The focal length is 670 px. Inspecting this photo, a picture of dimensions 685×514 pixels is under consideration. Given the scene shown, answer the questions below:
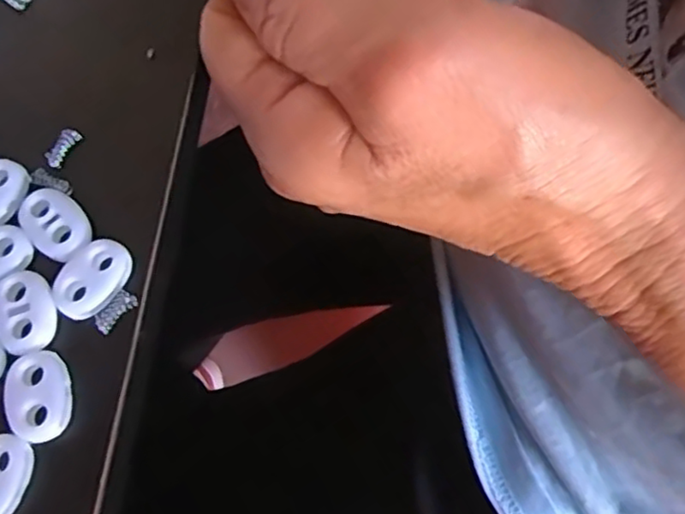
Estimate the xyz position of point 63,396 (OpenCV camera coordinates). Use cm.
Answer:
(-7.0, 3.5, 17.0)

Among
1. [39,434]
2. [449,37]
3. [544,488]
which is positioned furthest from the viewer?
[544,488]

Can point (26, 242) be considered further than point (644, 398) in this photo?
No

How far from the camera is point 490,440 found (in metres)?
0.271

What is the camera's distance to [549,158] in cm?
12.1

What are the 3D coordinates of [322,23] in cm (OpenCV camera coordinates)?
(-0.4, -4.3, 12.4)

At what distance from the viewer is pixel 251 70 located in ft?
0.473

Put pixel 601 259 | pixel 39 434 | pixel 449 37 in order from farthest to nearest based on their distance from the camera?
pixel 39 434 → pixel 601 259 → pixel 449 37

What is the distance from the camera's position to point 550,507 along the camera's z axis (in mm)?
260

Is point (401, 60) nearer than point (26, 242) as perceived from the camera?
Yes

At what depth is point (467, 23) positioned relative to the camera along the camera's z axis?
11.5cm

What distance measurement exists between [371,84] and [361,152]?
0.047 feet

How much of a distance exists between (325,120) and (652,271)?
70mm

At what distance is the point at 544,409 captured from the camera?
0.252 m

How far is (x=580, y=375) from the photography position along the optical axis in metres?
0.228

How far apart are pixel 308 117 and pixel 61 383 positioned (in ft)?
0.314

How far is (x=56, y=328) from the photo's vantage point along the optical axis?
17.7 cm

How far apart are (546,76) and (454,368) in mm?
183

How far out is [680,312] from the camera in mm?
131

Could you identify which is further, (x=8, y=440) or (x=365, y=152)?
(x=8, y=440)

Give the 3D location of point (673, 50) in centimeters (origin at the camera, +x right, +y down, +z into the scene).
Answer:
(10.2, -6.4, 20.8)

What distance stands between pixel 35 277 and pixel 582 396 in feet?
0.575

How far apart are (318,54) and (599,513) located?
0.199m
